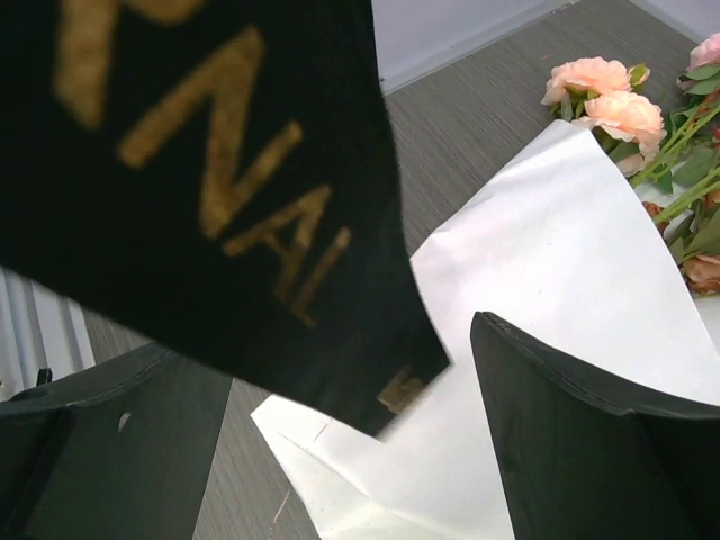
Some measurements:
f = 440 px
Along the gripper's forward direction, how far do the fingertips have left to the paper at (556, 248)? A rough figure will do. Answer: 0.14 meters
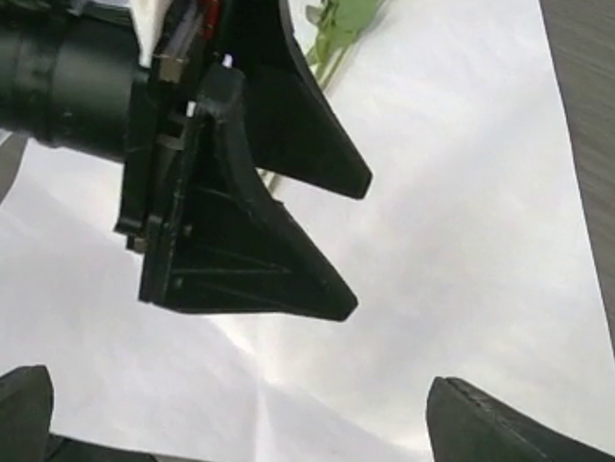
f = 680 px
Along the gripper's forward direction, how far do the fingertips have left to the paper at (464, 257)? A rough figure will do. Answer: 0.30 meters
